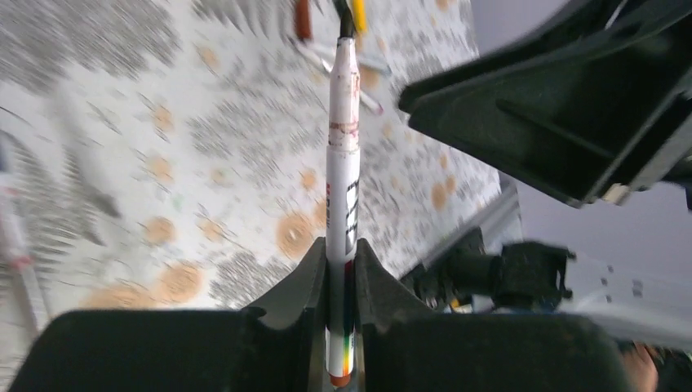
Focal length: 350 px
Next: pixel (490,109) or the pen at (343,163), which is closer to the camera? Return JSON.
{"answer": "pen at (343,163)"}
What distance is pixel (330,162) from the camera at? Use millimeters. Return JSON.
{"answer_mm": 98}
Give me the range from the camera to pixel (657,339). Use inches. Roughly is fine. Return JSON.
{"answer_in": 15}
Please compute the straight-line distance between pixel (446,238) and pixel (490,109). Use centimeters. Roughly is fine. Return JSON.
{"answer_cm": 40}
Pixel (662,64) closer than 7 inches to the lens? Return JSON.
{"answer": true}
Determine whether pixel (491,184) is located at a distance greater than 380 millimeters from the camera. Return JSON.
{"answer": true}
